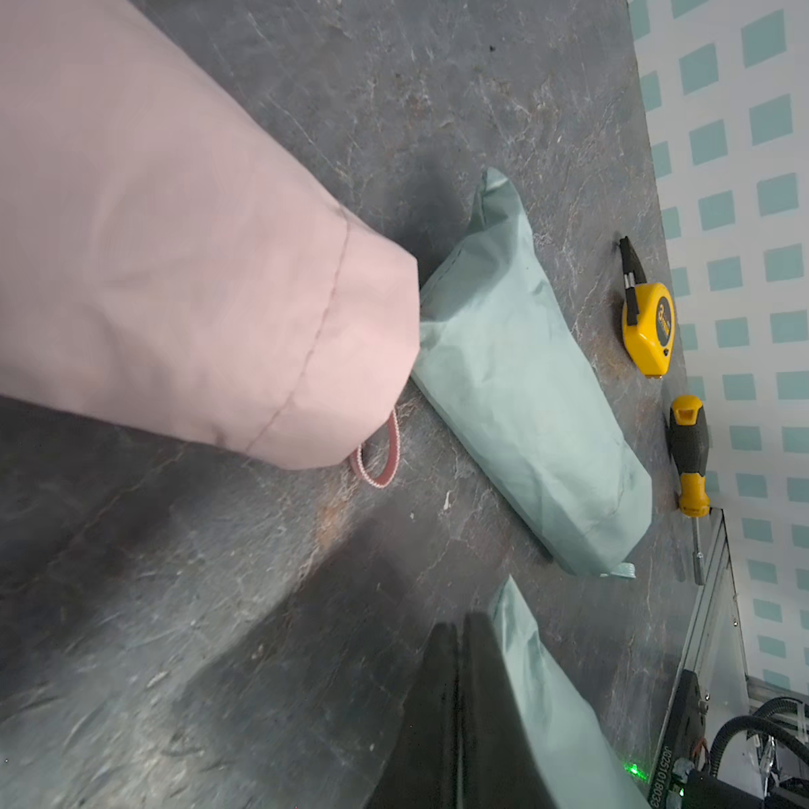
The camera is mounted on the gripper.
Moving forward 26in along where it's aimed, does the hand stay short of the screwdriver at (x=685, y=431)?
No
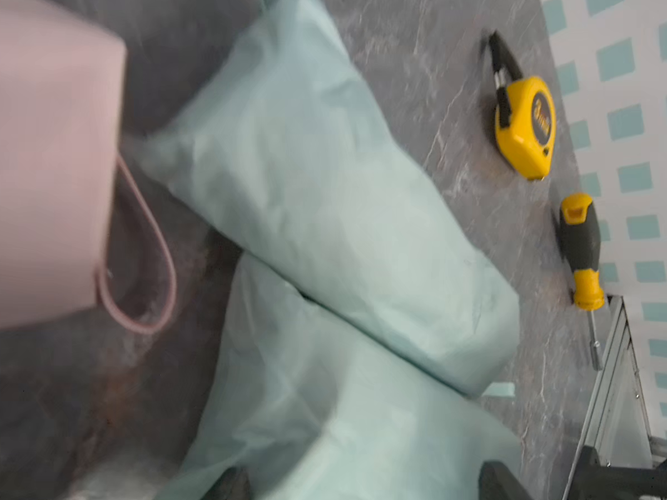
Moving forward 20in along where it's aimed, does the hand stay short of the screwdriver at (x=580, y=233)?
No
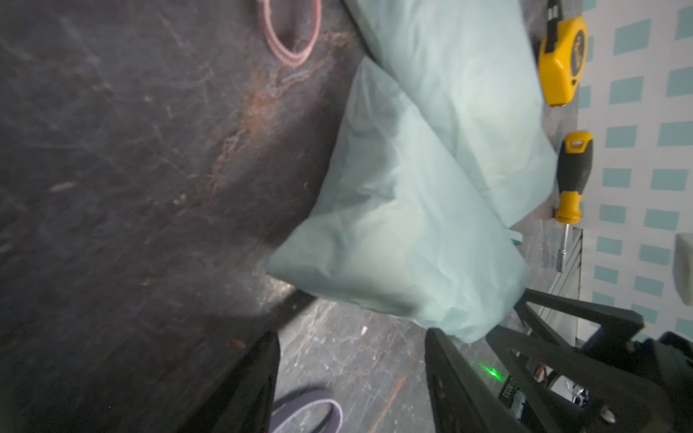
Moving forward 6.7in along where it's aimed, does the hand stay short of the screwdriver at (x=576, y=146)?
Yes
